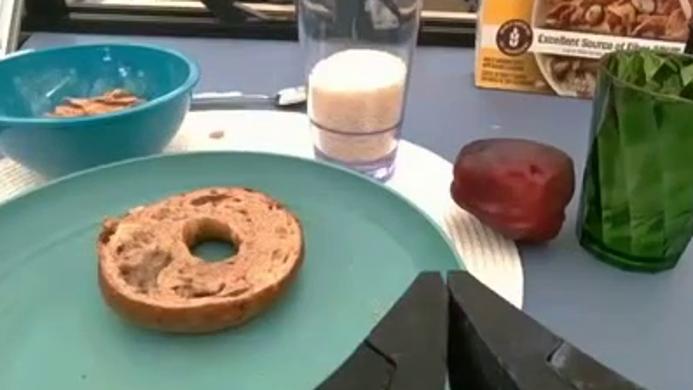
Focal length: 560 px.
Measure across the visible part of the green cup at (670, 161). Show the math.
True size ≈ 12.9 cm
Endpoints: (652, 270), (689, 56)
Size in the image = √((689 − 652)² + (270 − 56)²) = 217 px
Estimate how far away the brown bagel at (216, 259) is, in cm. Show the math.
True size ≈ 9.3 cm
Endpoints: (98, 259), (301, 259)
Size in the image = 301 − 98 = 203 px
Distance from the camera = focal length × true size / size in the image = 560 × 9.3 / 203 = 25.7 cm
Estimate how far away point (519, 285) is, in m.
0.316
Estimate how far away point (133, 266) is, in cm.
25.8
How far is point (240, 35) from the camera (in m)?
0.679
